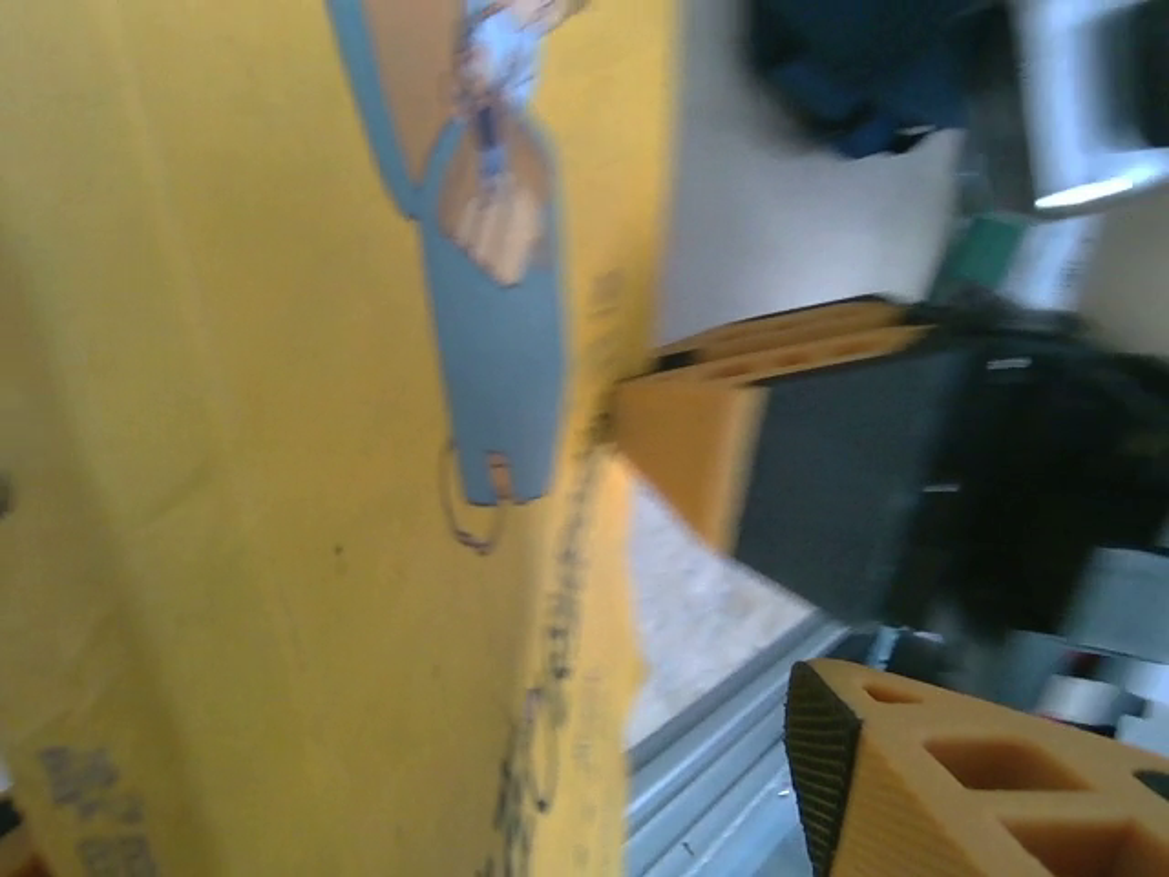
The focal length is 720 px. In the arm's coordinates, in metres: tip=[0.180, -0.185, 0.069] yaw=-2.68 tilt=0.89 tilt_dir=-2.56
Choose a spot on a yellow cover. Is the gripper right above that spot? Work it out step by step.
Yellow cover: pixel (273, 459)
Going straight down, the gripper lands at: (340, 555)
Gap right in the picture ≈ -0.010 m
Gap up in the picture ≈ 0.023 m
Picture right, in the arm's axes = (cos(yaw), sin(yaw)) = (cos(-2.68), sin(-2.68)) = (-0.895, -0.445)
Picture up, in the arm's axes = (-sin(yaw), cos(yaw)) = (0.445, -0.895)
Move = gap right * picture right + gap up * picture up = -0.010 * (-0.895, -0.445) + 0.023 * (0.445, -0.895) = (0.019, -0.016) m
Target = tip + move = (0.180, -0.185) + (0.019, -0.016) = (0.199, -0.201) m
Distance to move = sqrt(0.019^2 + (-0.016)^2) = 0.025 m
Lined up (within 0.02 m)? 0.025 >= 0.02, so no
